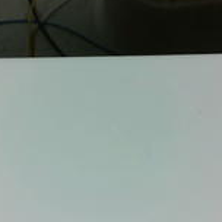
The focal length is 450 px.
What's the depth of the spot at pixel 9,175 in this frame?
1. 11.9 centimetres
2. 19.4 centimetres
3. 7.3 centimetres
4. 31.7 centimetres
Answer: 4
Estimate how far from the lens the spot at pixel 53,123 is.
1. 32.0 centimetres
2. 62.2 centimetres
3. 121.0 centimetres
4. 16.5 centimetres
Answer: 1
Roughly how far is the spot at pixel 88,19 from the spot at pixel 183,171 in the actual scene?
1. 23.7 centimetres
2. 102.5 centimetres
3. 49.3 centimetres
Answer: 2
Tell me the distance between the camera and the spot at pixel 183,171.
1. 9.8 centimetres
2. 14.6 centimetres
3. 32.4 centimetres
4. 21.8 centimetres
Answer: 3
Work out how far the spot at pixel 9,175 is from the spot at pixel 47,66.
1. 18.3 centimetres
2. 8.3 centimetres
3. 3.8 centimetres
Answer: 2
